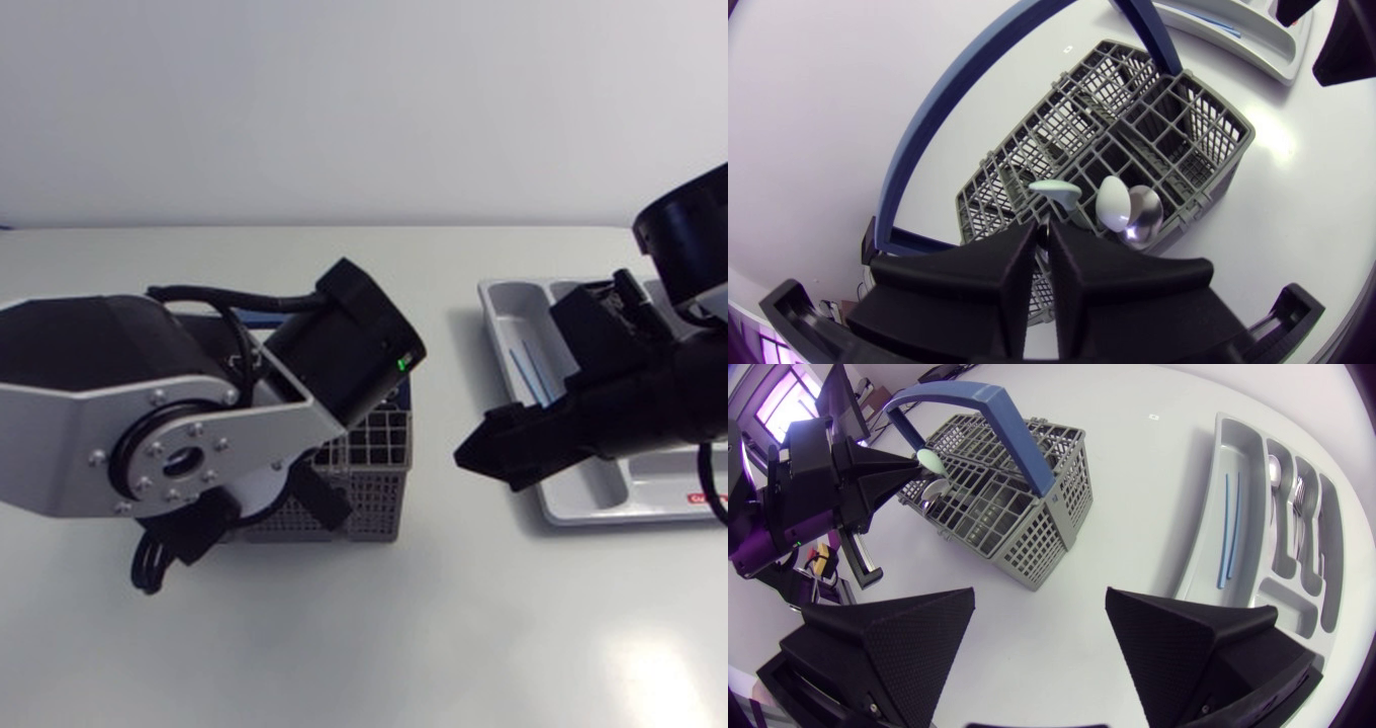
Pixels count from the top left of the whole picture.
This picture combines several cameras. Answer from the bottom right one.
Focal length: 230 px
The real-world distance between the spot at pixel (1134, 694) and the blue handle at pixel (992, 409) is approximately 275 mm.
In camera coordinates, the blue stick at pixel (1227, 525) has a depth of 226 mm.
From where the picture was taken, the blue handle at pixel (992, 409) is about 110 mm away.
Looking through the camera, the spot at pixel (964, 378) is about 706 mm away.
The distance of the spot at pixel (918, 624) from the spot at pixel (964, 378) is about 944 mm.
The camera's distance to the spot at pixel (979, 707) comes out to 217 mm.
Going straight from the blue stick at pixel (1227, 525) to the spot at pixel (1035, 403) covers 441 mm.
